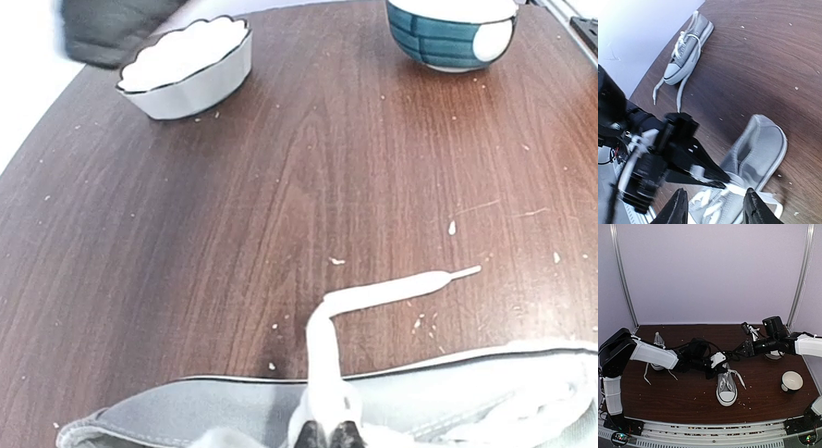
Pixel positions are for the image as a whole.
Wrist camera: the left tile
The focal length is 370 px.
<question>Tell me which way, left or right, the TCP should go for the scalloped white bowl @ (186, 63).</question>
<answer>left</answer>
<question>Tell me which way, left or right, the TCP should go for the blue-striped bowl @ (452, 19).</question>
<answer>right</answer>
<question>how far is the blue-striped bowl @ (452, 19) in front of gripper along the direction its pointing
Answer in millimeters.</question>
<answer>208mm</answer>
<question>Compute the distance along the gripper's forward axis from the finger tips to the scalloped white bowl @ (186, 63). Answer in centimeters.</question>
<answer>31.7cm</answer>
